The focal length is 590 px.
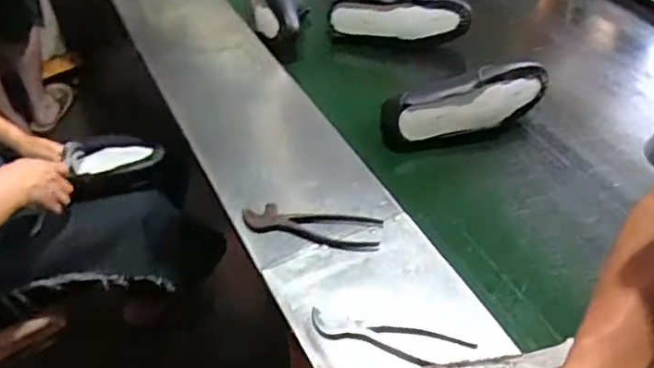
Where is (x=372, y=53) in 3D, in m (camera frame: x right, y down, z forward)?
(0.092, -0.263, 1.230)

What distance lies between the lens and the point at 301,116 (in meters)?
1.14

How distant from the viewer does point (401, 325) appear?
0.71m

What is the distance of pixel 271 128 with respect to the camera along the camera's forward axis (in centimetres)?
112.5

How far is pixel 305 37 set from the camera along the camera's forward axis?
47.62 inches

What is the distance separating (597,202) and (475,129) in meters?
0.22

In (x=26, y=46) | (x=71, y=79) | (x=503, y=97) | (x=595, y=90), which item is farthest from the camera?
(x=71, y=79)

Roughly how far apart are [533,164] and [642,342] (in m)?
0.62

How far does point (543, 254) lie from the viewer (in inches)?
32.99

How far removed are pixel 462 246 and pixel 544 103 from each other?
38.5 cm

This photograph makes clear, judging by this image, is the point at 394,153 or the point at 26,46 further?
the point at 26,46

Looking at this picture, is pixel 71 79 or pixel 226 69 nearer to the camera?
pixel 226 69

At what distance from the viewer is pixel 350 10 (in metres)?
1.21

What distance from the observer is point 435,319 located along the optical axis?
0.71 m

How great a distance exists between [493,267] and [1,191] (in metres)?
0.73

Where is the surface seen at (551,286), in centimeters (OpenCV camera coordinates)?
(29.6, 13.6, 77.5)

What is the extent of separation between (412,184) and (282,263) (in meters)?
0.29

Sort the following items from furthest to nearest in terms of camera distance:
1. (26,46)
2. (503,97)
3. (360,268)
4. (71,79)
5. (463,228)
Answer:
(71,79)
(26,46)
(503,97)
(463,228)
(360,268)

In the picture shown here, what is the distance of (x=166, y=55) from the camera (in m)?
1.21

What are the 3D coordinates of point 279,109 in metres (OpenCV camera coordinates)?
(-0.090, -0.139, 1.140)

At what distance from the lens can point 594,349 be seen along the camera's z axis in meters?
0.37

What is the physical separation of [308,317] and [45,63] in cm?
195.2

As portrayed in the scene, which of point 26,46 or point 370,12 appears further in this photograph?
point 26,46
